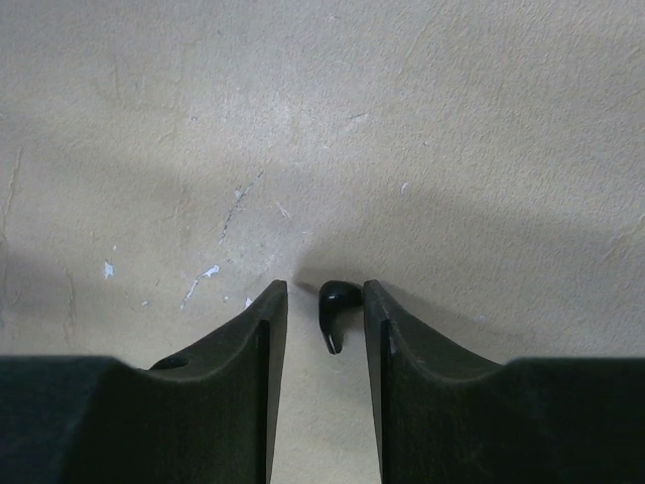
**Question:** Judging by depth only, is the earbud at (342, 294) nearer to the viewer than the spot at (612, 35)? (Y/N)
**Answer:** N

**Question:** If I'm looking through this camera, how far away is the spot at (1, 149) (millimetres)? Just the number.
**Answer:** 177

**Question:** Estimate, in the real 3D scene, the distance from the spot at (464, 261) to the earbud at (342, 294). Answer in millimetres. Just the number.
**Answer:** 46

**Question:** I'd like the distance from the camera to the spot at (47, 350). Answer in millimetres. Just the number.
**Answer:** 209

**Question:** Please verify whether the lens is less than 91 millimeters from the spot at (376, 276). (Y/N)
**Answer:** N

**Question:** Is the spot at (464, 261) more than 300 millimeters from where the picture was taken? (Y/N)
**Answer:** N

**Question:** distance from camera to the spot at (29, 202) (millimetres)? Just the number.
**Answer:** 182

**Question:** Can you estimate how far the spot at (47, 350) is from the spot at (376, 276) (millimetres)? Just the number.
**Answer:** 183

